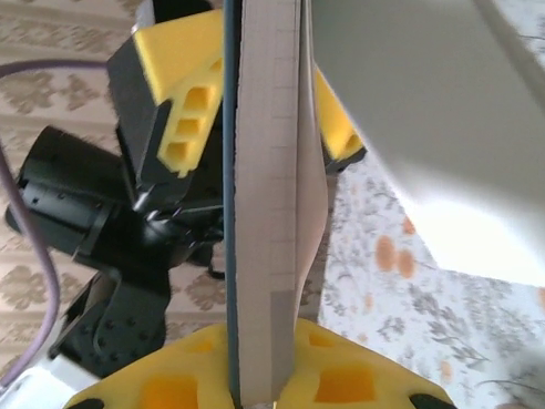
What distance separates the surface at (26, 325) from the camera (m)? Number only.
Answer: 0.620
I need to know which of the surface at (219, 315) and the surface at (150, 324) is farther from the camera.
Answer: surface at (219, 315)
I need to know if the surface at (497, 335) is closer than 0.26 m to the camera.
Answer: Nope
What depth would a depth sensor at the camera report for the surface at (327, 261) (m)? Number only.
Answer: 0.638
